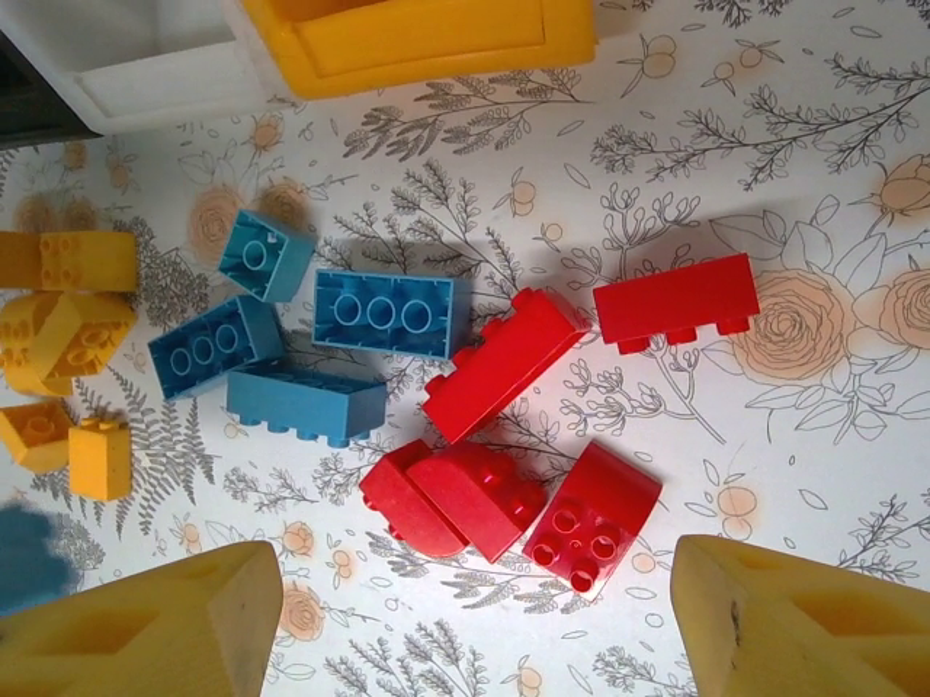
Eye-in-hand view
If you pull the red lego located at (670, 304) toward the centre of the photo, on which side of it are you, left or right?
Left.
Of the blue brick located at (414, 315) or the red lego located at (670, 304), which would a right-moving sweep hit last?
The red lego.
